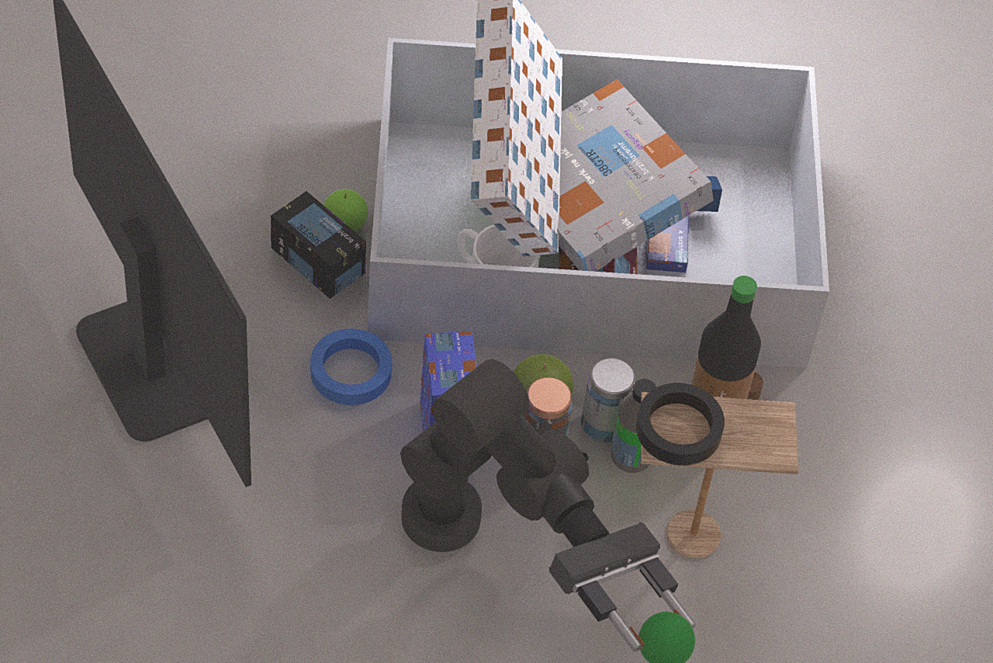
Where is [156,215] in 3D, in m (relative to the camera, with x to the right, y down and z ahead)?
(-0.411, -0.140, 2.843)

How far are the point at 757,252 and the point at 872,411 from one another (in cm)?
29.8

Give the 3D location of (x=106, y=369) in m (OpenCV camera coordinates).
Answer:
(-0.516, 0.050, 3.117)

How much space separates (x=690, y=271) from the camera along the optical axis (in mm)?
3292

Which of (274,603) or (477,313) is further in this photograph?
(477,313)

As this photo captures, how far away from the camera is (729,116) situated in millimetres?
3389

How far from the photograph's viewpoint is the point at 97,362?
3123mm

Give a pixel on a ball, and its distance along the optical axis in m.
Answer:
[667,638], 2.719 m

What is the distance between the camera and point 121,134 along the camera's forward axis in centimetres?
286.0

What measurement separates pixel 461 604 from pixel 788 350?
0.587m

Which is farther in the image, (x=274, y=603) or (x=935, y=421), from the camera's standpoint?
(x=935, y=421)

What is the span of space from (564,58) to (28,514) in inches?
38.44

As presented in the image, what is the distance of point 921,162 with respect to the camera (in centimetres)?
344.6

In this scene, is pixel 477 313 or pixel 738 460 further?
pixel 477 313

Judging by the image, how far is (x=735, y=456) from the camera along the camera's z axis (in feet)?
9.261

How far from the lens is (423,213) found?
3.322m

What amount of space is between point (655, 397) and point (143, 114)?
98.3 centimetres

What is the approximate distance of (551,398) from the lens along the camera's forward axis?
2.986 meters

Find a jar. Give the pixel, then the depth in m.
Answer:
(606, 397), 3.031 m
